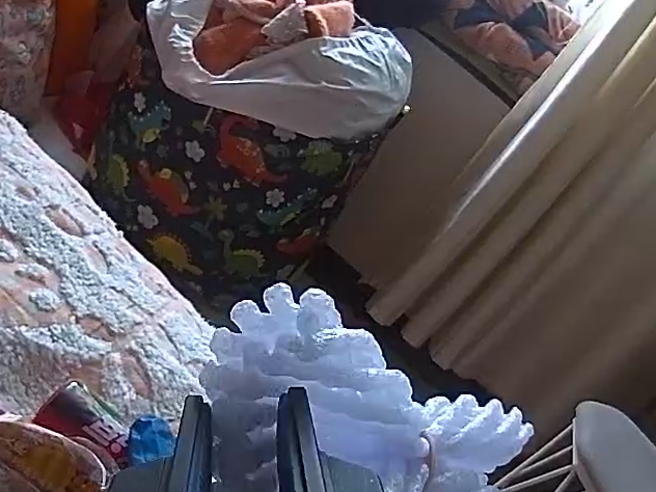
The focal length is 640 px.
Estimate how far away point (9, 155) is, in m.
0.374
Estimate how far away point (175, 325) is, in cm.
35.6
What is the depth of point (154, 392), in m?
0.304
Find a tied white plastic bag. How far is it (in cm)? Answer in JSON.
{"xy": [321, 85], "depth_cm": 98.6}
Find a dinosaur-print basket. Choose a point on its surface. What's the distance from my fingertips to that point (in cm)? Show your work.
Where the fingertips would meet: pixel (236, 433), depth ≈ 13.1 cm
Dinosaur-print basket: pixel (228, 198), depth ≈ 110.5 cm
Forward = object depth − fingertip depth = 110.5 − 13.1 = 97.4 cm
Right of the fingertips ≈ -1.4 cm
Down from the fingertips ≈ -15.3 cm
Distance = √(forward² + right² + down²) = √(97.4² + (-1.4)² + (-15.3)²) = 98.6 cm
